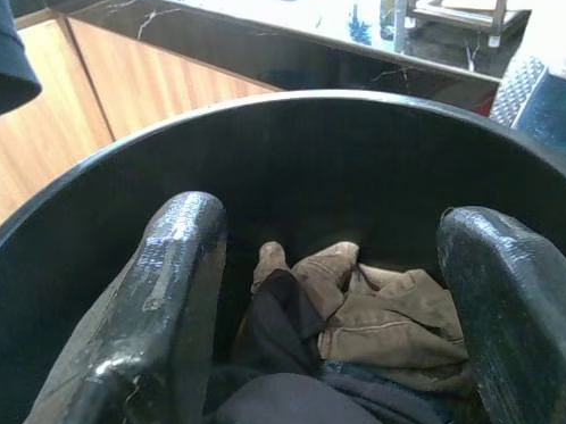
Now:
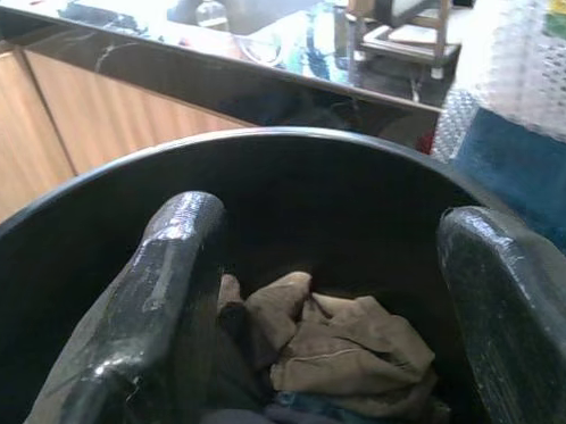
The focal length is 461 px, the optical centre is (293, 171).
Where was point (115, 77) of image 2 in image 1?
[156, 45]
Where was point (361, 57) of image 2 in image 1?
[412, 24]
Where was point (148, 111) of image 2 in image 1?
[188, 79]
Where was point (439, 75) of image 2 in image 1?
[496, 43]
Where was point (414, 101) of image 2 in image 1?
[469, 70]
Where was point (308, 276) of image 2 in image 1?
[356, 247]
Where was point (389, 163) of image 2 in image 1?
[452, 129]
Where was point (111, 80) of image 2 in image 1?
[153, 47]
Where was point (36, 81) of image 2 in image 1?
[79, 48]
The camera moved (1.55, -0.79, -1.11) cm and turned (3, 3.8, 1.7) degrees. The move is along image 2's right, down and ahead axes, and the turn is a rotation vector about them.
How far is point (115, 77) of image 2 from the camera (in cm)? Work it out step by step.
In image 1: (156, 45)
Lens distortion: small
Corrected for the turn = (156, 45) rotated by (-3, -3.8, -1.7) degrees = (121, 73)
Parallax in x = 121 − 115 = 6 px, too small to triangulate
Estimated depth ≈ 93.2 cm
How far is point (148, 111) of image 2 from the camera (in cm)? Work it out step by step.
In image 1: (188, 79)
Lens distortion: small
Corrected for the turn = (188, 79) rotated by (-3, -3.8, -1.7) degrees = (154, 106)
Parallax in x = 154 − 148 = 6 px, too small to triangulate
Estimated depth ≈ 89.5 cm
